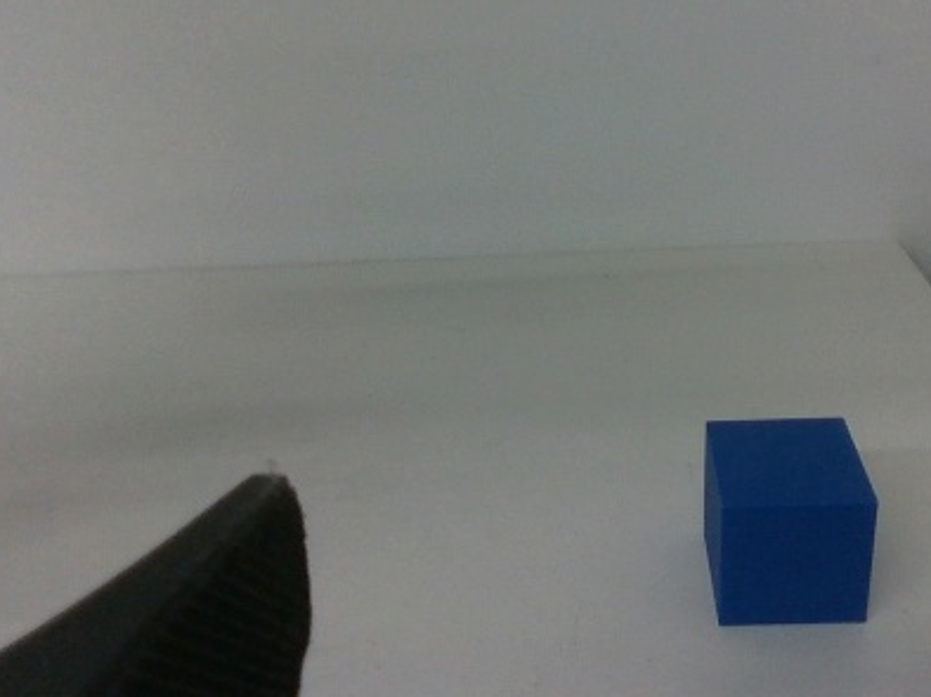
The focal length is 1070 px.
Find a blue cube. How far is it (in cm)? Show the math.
Position in the image: (788, 520)
Endpoints: (791, 419), (791, 622)
Size in the image = 622 - 419 = 203 px
Real size ≈ 6.8 cm
Distance = focal length × real size / size in the image = 1070 × 6.8 / 203 = 35.8 cm
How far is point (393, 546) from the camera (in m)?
0.409
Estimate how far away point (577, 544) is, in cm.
40.7
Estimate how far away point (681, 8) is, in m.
0.596
